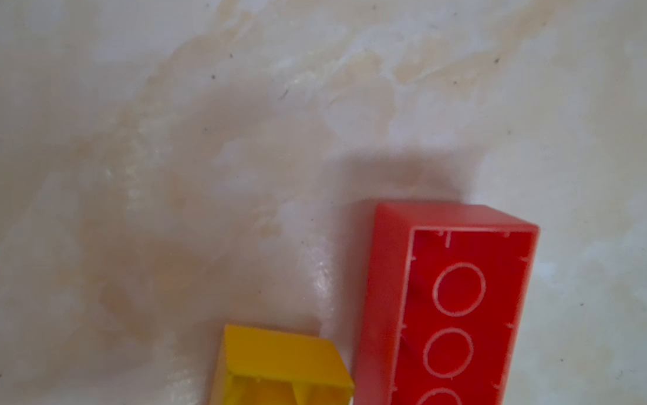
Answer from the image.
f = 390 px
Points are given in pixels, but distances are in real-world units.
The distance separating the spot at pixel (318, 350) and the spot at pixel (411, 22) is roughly 8 centimetres.
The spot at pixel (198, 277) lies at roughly 11 centimetres from the camera.
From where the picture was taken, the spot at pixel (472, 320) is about 11 centimetres away.
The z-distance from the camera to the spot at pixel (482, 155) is 12 centimetres.
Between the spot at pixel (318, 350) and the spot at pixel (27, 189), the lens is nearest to the spot at pixel (27, 189).
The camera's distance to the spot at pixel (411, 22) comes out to 11 centimetres.
